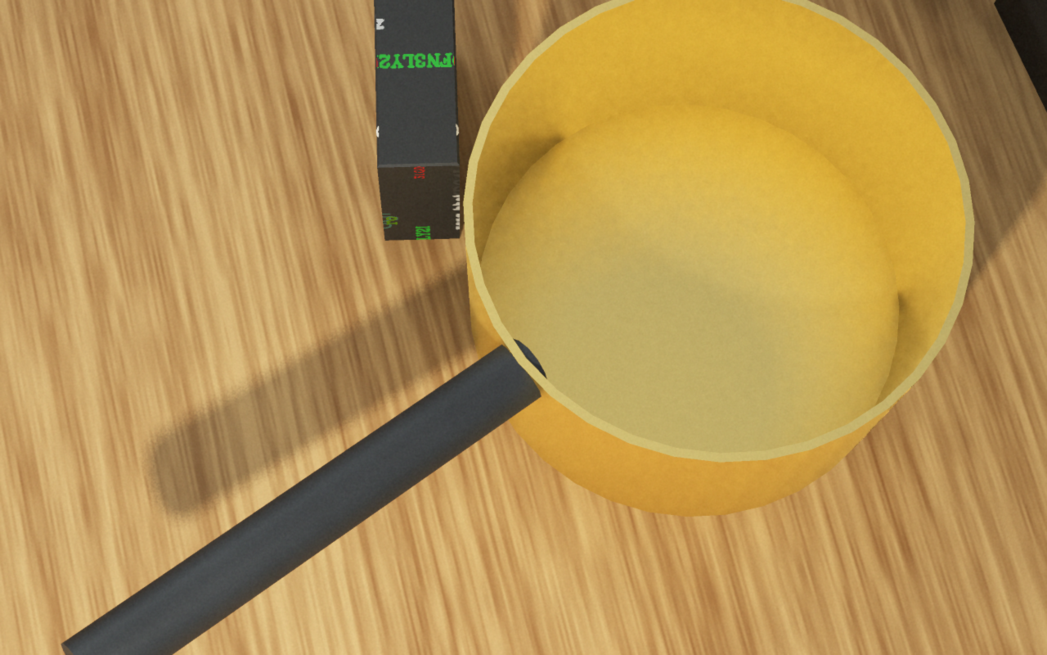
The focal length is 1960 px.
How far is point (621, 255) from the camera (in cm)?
74.0
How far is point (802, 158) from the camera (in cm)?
75.4
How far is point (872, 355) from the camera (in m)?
0.731
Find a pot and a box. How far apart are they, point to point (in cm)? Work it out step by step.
Pot: pixel (656, 284), depth ≈ 73.7 cm
Box: pixel (417, 119), depth ≈ 67.8 cm
Gap across the image ≈ 10.3 cm
Depth gap = 73.7 − 67.8 = 5.9 cm
Straight-line distance = √(gap across the image² + depth gap²) = √(10.3² + 5.9²) = 11.9 cm
